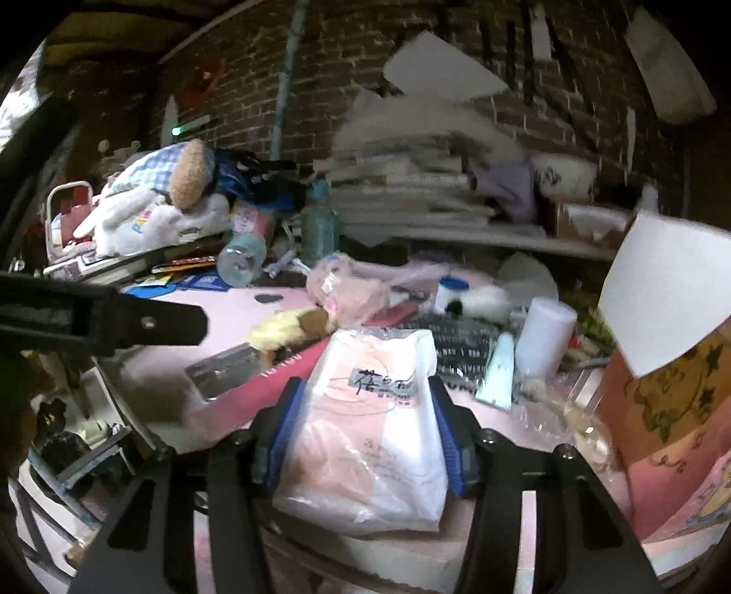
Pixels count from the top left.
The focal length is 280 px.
Input: distance from camera to the spot at pixel (363, 92) (centimeters)? Just the number.
Output: 51
Input: How far from the camera would you say the spot at pixel (319, 469) is (centimeters)? Just the number.
Output: 9
Input: Give the depth of the spot at pixel (263, 243) relative to the camera. [centimeters] Just the number.
Output: 32
Input: Give the depth of the spot at pixel (417, 315) relative to the camera. [centimeters] Just the number.
Output: 22
Input: Am I right that the spot at pixel (532, 116) is closer to the camera than the spot at pixel (325, 472), or not? Return a boolean.
Output: false
